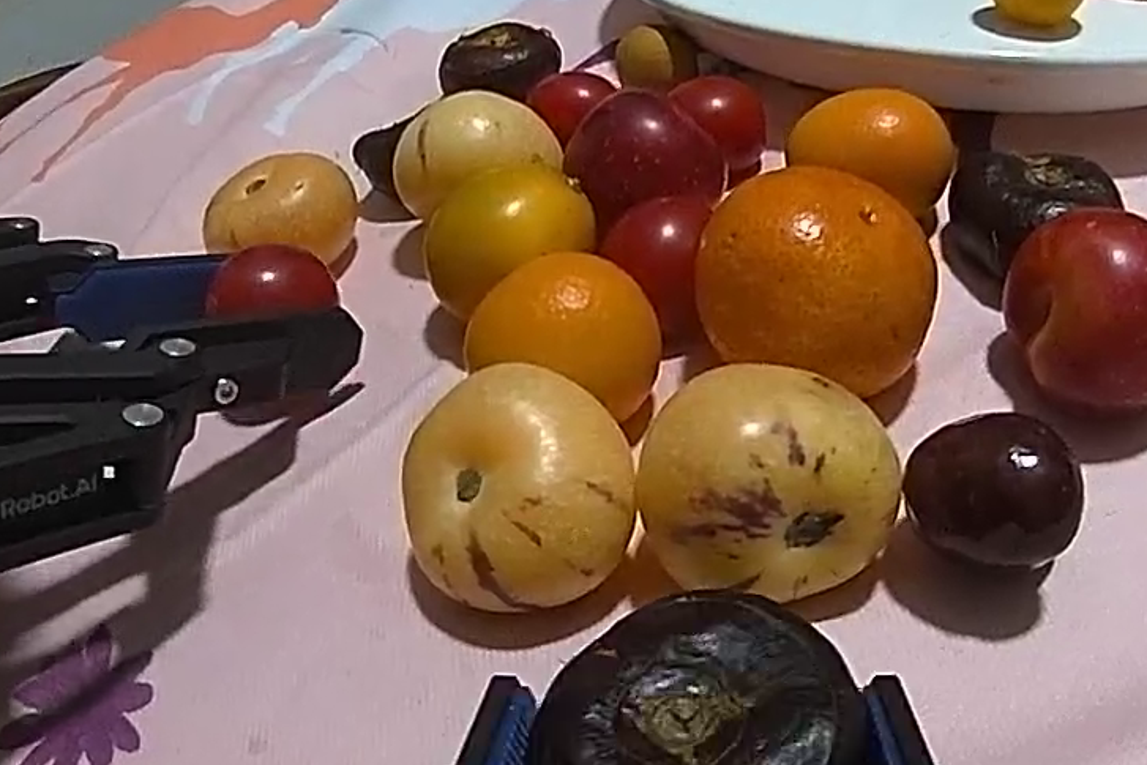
- If you cut the photo vertically between the dark purple fruit at x=994, y=489 and the dark brown fruit at x=696, y=746, would the dark brown fruit at x=696, y=746 be on the left-hand piece?
- yes
- After turning the picture upside down, would the dark brown fruit at x=696, y=746 end up nearer the bottom edge than the dark purple fruit at x=994, y=489?
- no
- Is the dark brown fruit at x=696, y=746's pixel column index in the image higher than the dark purple fruit at x=994, y=489's?
- no
